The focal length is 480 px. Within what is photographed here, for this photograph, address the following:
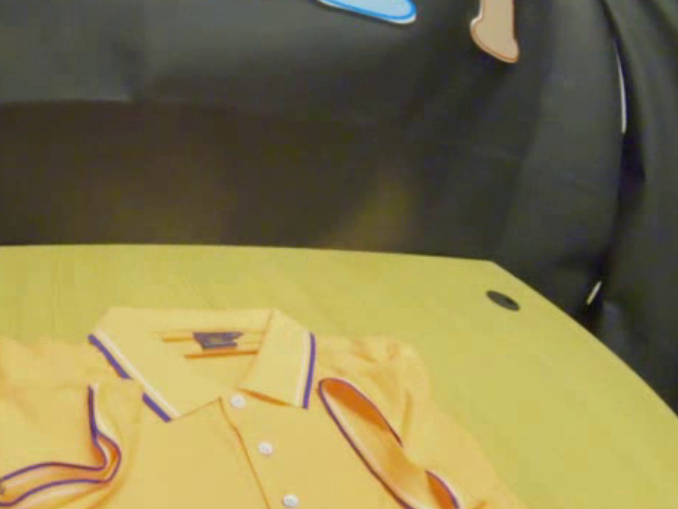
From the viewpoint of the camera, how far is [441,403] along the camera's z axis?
36.4 centimetres

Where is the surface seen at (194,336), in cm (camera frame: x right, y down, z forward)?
(-10.8, 7.0, 33.3)

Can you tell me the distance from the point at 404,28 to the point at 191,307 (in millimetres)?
510

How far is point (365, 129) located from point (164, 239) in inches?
12.30

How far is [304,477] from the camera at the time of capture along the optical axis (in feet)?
0.78

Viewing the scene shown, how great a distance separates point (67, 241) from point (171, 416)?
344mm

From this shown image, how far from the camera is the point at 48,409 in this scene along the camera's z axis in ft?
0.73

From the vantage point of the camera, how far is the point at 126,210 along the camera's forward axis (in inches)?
19.77

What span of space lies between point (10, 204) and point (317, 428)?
0.43 metres

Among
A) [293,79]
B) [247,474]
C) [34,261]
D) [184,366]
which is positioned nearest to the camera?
[247,474]

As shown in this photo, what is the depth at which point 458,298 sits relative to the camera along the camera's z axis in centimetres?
61.1

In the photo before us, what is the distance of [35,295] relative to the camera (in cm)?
35.0

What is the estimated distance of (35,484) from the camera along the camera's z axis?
138mm

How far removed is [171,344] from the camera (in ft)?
1.03

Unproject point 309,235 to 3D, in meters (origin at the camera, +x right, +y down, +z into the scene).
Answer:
(-0.039, -0.028, 0.635)

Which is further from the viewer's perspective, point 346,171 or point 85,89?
point 346,171

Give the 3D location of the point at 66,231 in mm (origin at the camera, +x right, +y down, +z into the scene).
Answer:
(-310, -39, 474)

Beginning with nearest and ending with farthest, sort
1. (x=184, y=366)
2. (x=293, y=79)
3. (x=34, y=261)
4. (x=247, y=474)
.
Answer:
(x=247, y=474)
(x=184, y=366)
(x=34, y=261)
(x=293, y=79)

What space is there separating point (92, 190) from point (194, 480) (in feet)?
1.32

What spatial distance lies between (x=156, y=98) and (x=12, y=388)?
38.6 centimetres

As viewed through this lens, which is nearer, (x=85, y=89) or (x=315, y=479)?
(x=315, y=479)

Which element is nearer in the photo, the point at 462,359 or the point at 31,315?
the point at 31,315

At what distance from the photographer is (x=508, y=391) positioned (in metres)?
0.42
